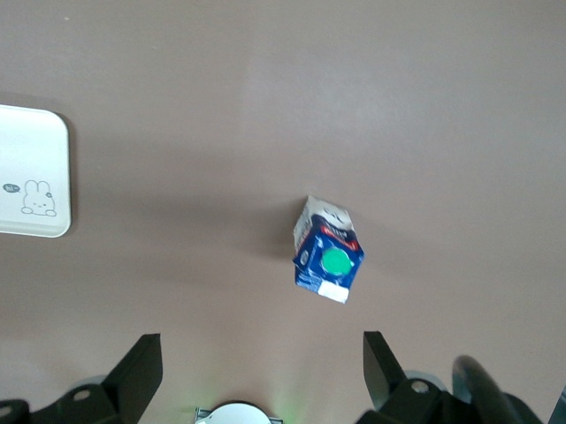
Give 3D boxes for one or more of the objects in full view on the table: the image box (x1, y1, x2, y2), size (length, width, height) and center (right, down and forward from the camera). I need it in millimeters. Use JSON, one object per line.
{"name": "blue milk carton", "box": [293, 196, 364, 303], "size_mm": [87, 76, 204], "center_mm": [58, 38, 523]}

